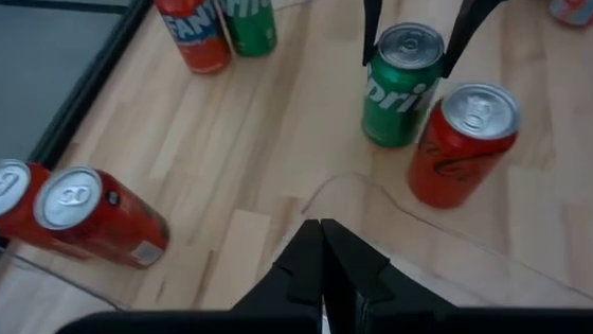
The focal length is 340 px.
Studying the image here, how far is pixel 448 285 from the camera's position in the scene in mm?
318

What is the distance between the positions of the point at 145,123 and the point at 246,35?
0.571ft

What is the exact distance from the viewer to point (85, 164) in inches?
16.72

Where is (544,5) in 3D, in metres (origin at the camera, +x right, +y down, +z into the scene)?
(0.331, -0.215, 0.471)

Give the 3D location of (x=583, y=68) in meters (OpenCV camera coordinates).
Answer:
(0.341, -0.117, 0.418)

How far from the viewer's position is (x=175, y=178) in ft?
1.317

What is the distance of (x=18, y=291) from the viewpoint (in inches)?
13.94

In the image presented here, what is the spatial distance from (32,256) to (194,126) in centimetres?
23.6

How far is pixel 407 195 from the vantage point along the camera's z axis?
14.32 inches

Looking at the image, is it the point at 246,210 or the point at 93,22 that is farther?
the point at 93,22

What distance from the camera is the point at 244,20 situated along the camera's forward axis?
0.420 m

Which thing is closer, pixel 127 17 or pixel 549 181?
pixel 549 181

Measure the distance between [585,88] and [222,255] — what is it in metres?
0.450

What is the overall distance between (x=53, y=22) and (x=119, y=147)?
2197mm

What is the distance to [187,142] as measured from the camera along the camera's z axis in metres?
0.425

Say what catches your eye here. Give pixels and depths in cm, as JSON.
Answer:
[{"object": "red can", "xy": [190, 24], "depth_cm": 39.5}]

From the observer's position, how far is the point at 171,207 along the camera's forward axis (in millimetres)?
384

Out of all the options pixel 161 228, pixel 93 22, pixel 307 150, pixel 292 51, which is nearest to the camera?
pixel 161 228
